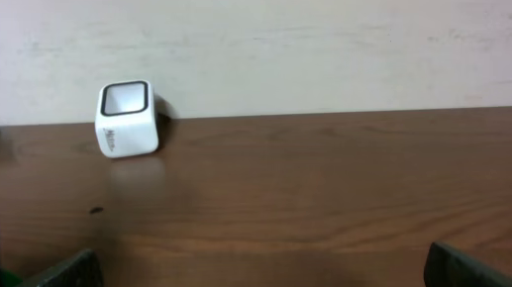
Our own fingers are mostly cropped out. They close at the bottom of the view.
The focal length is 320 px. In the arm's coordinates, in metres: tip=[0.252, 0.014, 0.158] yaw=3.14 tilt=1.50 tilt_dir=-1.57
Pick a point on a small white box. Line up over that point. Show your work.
Small white box: at (125, 116)
Where the gripper would land: below the picture
Offset right in the picture ≈ -0.204 m
Offset up in the picture ≈ 0.375 m
Picture right, in the arm's axes = (cos(yaw), sin(yaw)) = (cos(3.14), sin(3.14)) = (-1.000, 0.002)
Picture up, in the arm's axes = (-sin(yaw), cos(yaw)) = (-0.002, -1.000)
Move = offset right · picture right + offset up · picture up = -0.204 · (-1.000, 0.002) + 0.375 · (-0.002, -1.000) = (0.203, -0.375) m
Goal = tip + move = (0.252, 0.014) + (0.203, -0.375) = (0.455, -0.361) m
Distance to move = √(0.203² + (-0.375)²) = 0.426 m
Lined up already (within 0.02 m)? 0.426 ≥ 0.02, so no
